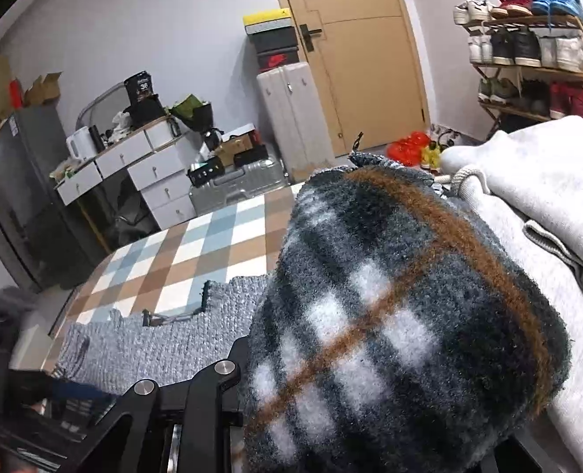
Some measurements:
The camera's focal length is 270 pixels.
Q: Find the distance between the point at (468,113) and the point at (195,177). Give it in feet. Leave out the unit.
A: 5.3
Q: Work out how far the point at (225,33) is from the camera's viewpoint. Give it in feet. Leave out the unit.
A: 4.3
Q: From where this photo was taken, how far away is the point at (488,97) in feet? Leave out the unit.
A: 2.7
